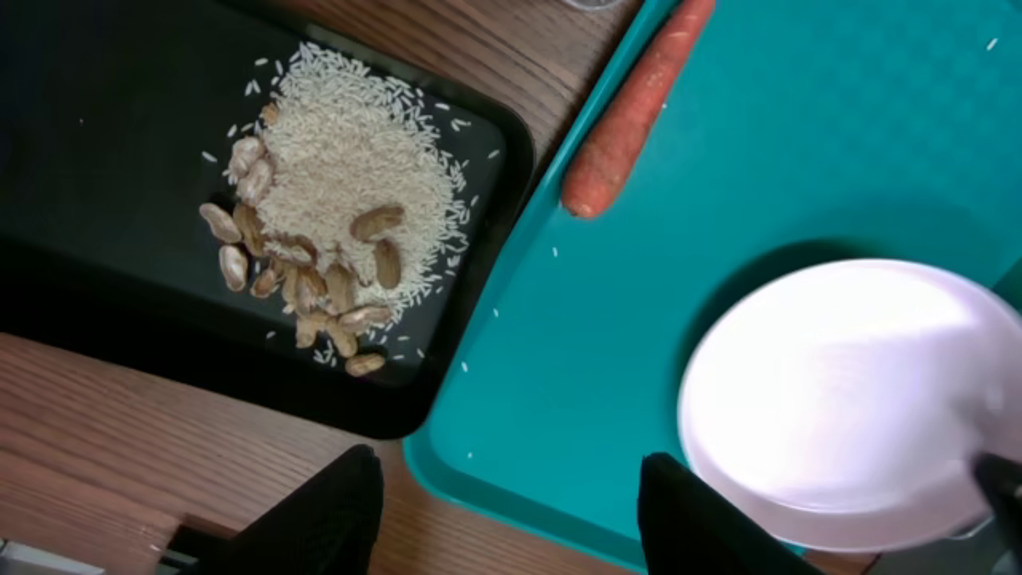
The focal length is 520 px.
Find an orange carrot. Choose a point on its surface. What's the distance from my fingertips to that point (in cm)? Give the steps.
Where the fingertips would meet: at (507, 472), depth ≈ 9.5 cm
Orange carrot: at (615, 141), depth ≈ 25.2 cm
Forward = object depth − fingertip depth = 25.2 − 9.5 = 15.7 cm
Right of the fingertips ≈ 5.1 cm
Down from the fingertips ≈ -10.5 cm
Straight-line distance = √(forward² + right² + down²) = √(15.7² + 5.1² + (-10.5)²) = 19.6 cm
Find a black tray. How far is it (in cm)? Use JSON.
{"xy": [125, 72], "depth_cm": 24.3}
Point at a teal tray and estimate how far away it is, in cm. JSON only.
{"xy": [832, 152], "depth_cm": 28.4}
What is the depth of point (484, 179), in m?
0.272
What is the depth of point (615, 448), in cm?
34.3
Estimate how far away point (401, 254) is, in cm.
28.0
